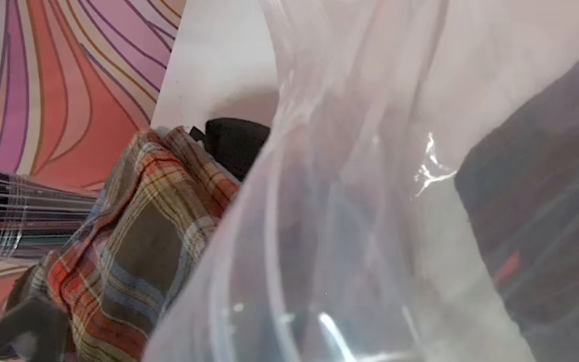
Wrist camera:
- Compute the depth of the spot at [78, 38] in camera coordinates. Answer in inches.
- 27.7 in
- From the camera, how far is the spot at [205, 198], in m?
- 0.335 m
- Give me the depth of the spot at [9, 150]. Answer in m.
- 0.683 m
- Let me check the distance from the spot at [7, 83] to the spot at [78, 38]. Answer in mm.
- 96 mm
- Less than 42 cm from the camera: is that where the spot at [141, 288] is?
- yes
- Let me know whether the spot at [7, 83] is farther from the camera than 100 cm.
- no
